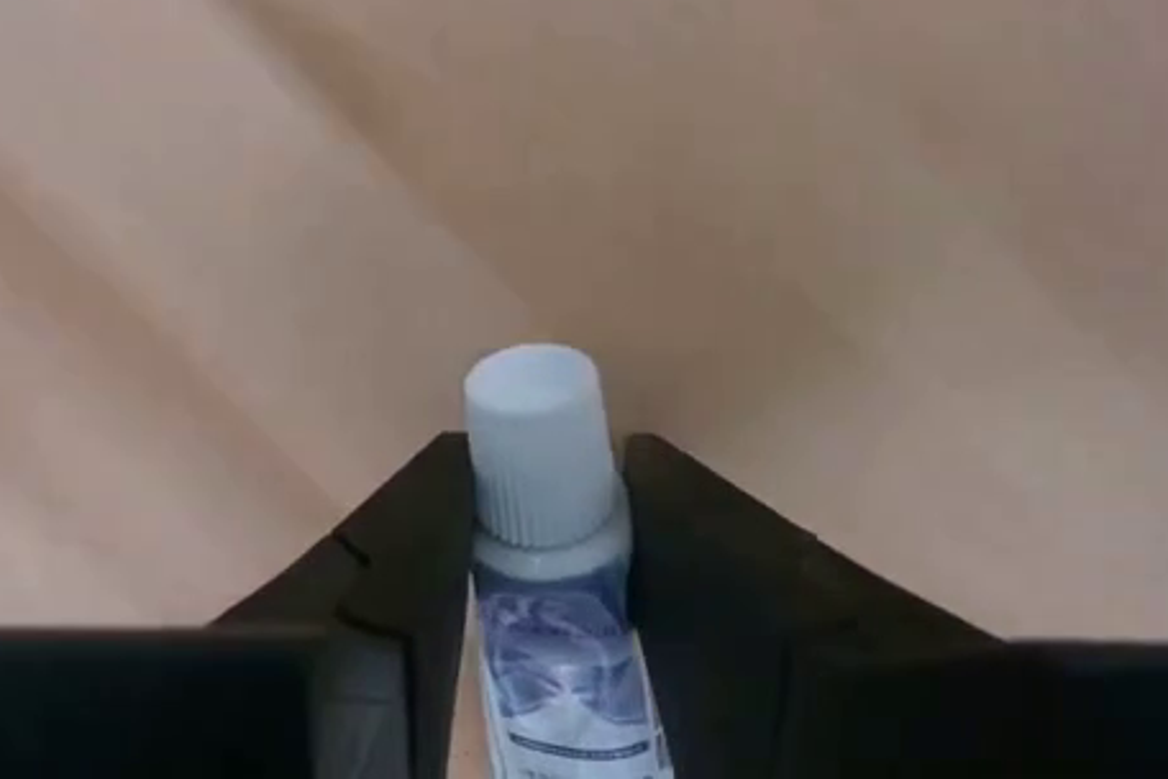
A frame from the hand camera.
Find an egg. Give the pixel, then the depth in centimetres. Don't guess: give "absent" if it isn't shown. absent
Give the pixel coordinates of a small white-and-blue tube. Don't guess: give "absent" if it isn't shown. 559,675
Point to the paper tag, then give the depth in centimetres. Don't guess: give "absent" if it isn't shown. absent
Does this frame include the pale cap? yep
